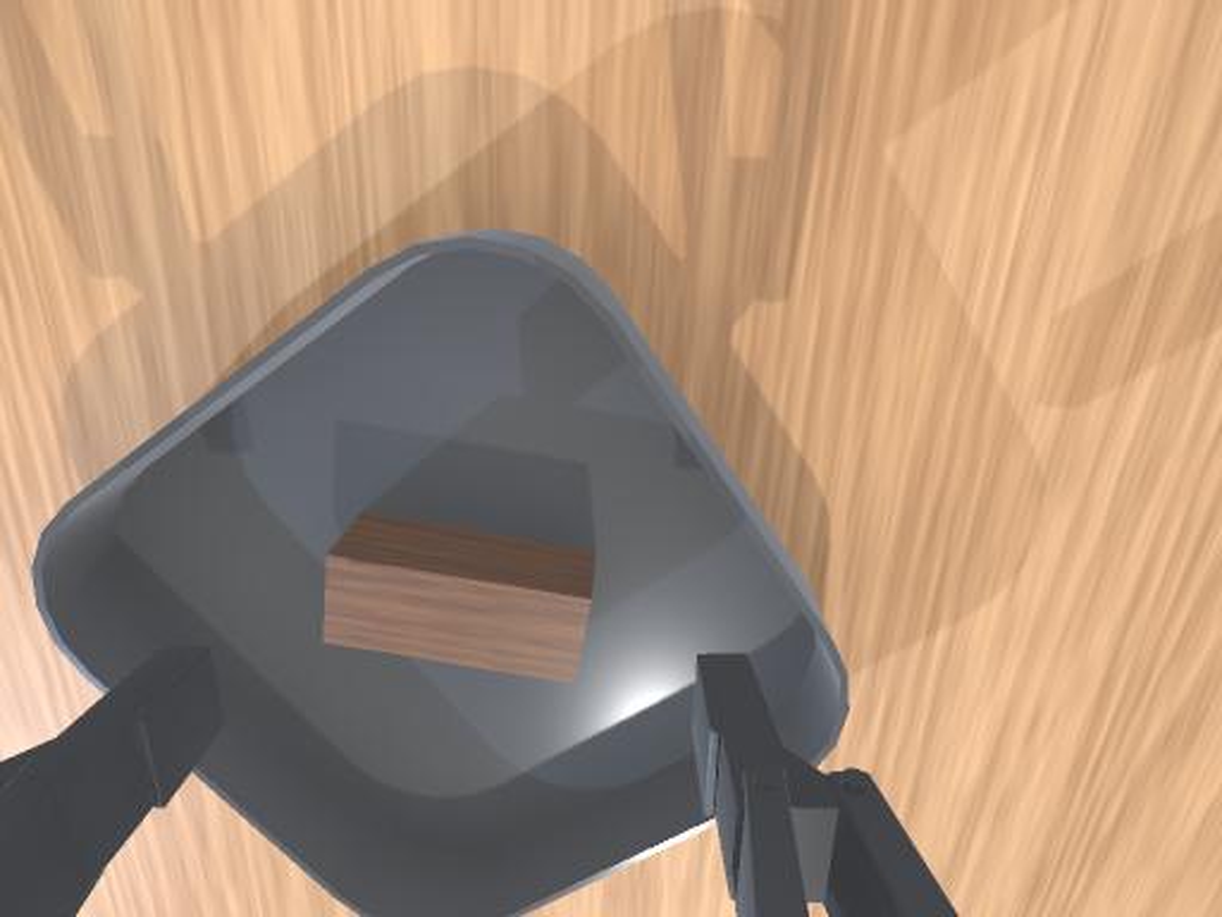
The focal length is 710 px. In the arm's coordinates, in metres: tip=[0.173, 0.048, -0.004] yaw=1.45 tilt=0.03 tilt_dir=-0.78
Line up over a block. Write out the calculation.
Block: pixel (459, 595)
Going straight down, the gripper lands at: (474, 635)
Offset right in the picture ≈ -0.002 m
Offset up in the picture ≈ 0.011 m
Picture right, in the arm's axes = (cos(yaw), sin(yaw)) = (cos(1.45), sin(1.45)) = (0.121, 0.993)
Picture up, in the arm's axes = (-sin(yaw), cos(yaw)) = (-0.993, 0.121)
Move = offset right × picture right + offset up × picture up = -0.002 × (0.121, 0.993) + 0.011 × (-0.993, 0.121) = (-0.011, -0.001) m
New position = tip + move = (0.173, 0.048) + (-0.011, -0.001) = (0.162, 0.047) m
Distance to move = √((-0.011)² + (-0.001)²) = 0.011 m
Lined up already (within 0.02 m)? 0.011 < 0.02, so yes
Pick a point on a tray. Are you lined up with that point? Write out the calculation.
Tray: pixel (466, 445)
Going straight down, the gripper lands at: (474, 635)
Offset right in the picture ≈ -0.004 m
Offset up in the picture ≈ 0.042 m
Picture right, in the arm's axes = (cos(yaw), sin(yaw)) = (cos(1.45), sin(1.45)) = (0.121, 0.993)
Picture up, in the arm's axes = (-sin(yaw), cos(yaw)) = (-0.993, 0.121)
Move = offset right × picture right + offset up × picture up = -0.004 × (0.121, 0.993) + 0.042 × (-0.993, 0.121) = (-0.042, 0.001) m
New position = tip + move = (0.173, 0.048) + (-0.042, 0.001) = (0.131, 0.049) m
Distance to move = √((-0.042)² + 0.001²) = 0.042 m
Lined up (within 0.02 m)? 0.042 ≥ 0.02, so no
